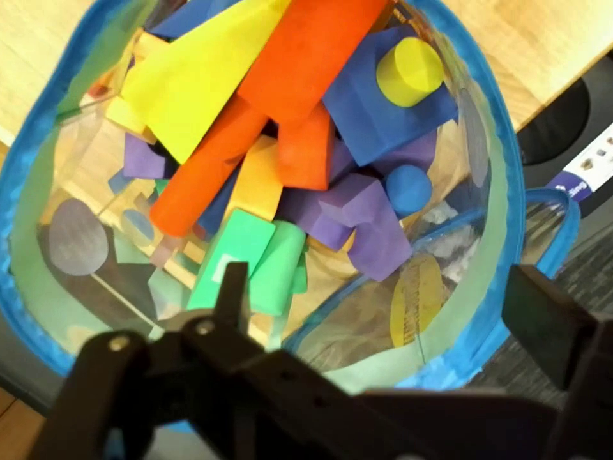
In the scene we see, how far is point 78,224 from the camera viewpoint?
1.271 feet

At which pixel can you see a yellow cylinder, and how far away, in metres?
(408, 71), 0.282 metres

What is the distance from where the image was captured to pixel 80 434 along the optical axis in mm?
79

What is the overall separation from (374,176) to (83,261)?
9.77 inches

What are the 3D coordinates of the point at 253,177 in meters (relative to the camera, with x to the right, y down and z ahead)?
(-0.043, -0.042, 0.380)

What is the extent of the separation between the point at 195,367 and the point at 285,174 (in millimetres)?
271

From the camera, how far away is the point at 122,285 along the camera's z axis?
40.0cm

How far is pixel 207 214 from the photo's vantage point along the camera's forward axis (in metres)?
0.41

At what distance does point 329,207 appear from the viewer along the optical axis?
369 millimetres

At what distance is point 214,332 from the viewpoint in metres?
0.11

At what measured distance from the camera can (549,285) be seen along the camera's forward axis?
0.14m

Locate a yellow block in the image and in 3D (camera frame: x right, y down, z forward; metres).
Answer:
(196, 76), at (-0.079, -0.109, 0.331)

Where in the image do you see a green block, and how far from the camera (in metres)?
(234, 249), 0.379 metres

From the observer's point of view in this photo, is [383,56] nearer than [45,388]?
Yes

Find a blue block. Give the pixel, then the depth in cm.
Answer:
[359, 127], 32.4 cm

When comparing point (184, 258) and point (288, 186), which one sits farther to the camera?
point (184, 258)

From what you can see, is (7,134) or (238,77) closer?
(238,77)

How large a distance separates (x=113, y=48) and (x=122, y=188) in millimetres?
210

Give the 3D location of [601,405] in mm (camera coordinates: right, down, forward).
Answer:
(52, 31, 85)

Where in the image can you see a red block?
(308, 57)

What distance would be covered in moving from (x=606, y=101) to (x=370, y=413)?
97.4cm

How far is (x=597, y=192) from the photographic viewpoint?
37.04 inches
